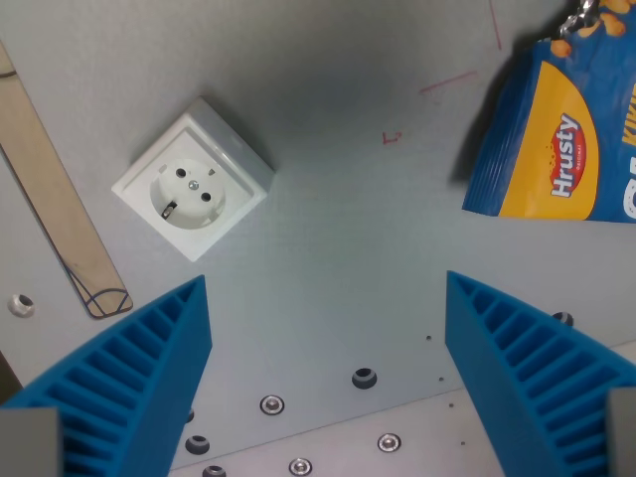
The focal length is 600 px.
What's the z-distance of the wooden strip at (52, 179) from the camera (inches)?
14.1 in.
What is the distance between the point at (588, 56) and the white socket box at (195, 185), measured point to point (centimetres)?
21.2 cm.
